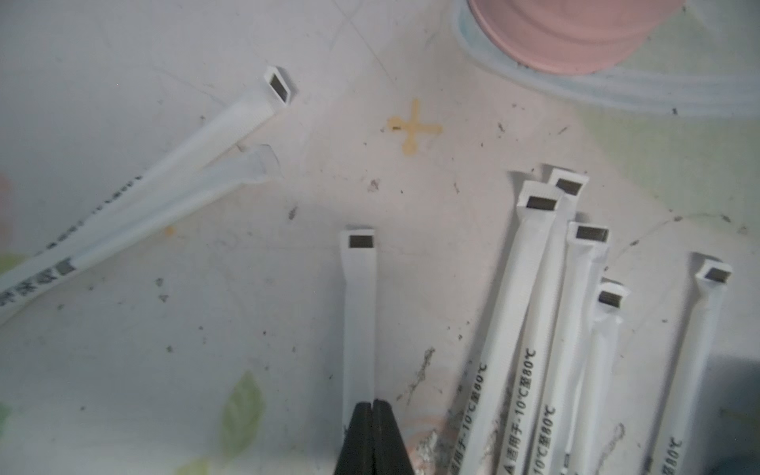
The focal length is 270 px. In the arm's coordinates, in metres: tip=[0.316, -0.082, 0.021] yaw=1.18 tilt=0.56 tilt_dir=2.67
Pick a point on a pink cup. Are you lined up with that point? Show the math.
Pink cup: pixel (566, 37)
Spot straight below the gripper: (370, 392)
Gap right in the picture ≈ 0.074 m
Gap up in the picture ≈ 0.127 m
Picture right, in the arm's axes = (cos(yaw), sin(yaw)) = (cos(1.18), sin(1.18)) = (0.381, 0.925)
Picture up, in the arm's axes = (-sin(yaw), cos(yaw)) = (-0.925, 0.381)
Move = gap right · picture right + gap up · picture up = 0.074 · (0.381, 0.925) + 0.127 · (-0.925, 0.381) = (-0.089, 0.117) m
Goal = tip + move = (0.316, -0.082) + (-0.089, 0.117) = (0.227, 0.035) m
Length of the move = √((-0.089)² + 0.117²) = 0.147 m
Lined up (within 0.02 m)? 0.147 ≥ 0.02, so no
